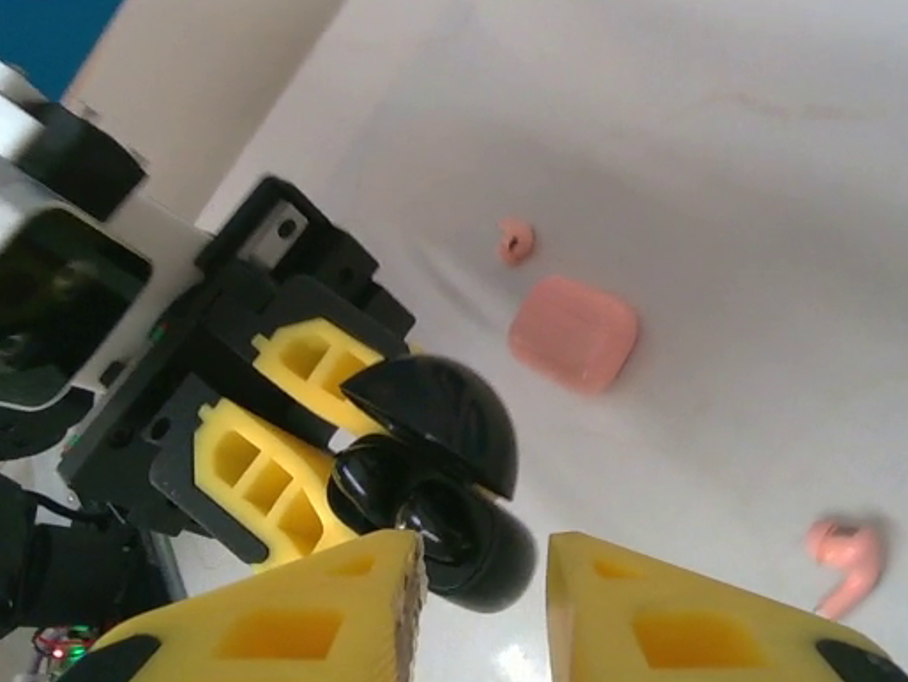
Input: what's the forward distance to the case located at (442, 509) from the fingertips along the approach axis
Round it.
Output: Something like 3 centimeters.
Input: Determine the left-right offset of the small pink box located at (573, 333) from the fingertips. Round it.
Output: Looks like 4 centimeters to the right.
Input: What is the distance that the fingertips are from the tiny pink earbud located at (518, 241)? Round it.
Output: About 27 centimeters.
Input: Tell me the along-axis distance from the gripper's tips to the small pink box located at (573, 333). Round it.
Output: Approx. 20 centimeters.
